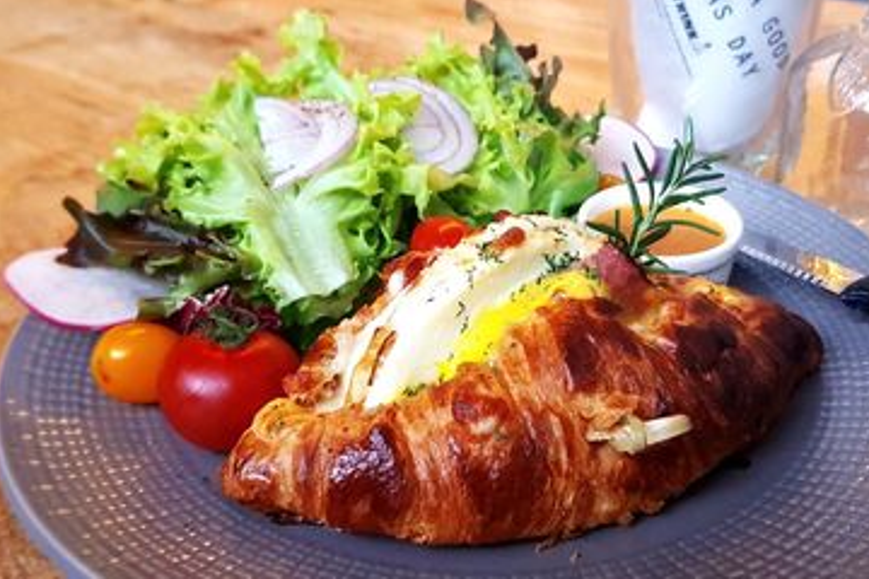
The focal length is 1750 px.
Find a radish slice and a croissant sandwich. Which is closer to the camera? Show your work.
Radish slice: at (78, 290), depth ≈ 55.5 cm
Croissant sandwich: at (522, 392), depth ≈ 46.1 cm
Compare the depths: 46.1 < 55.5
Answer: croissant sandwich
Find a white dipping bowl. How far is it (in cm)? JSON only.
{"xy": [703, 208], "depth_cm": 58.0}
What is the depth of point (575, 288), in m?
0.490
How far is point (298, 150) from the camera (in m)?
0.598
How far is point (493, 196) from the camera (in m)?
0.614
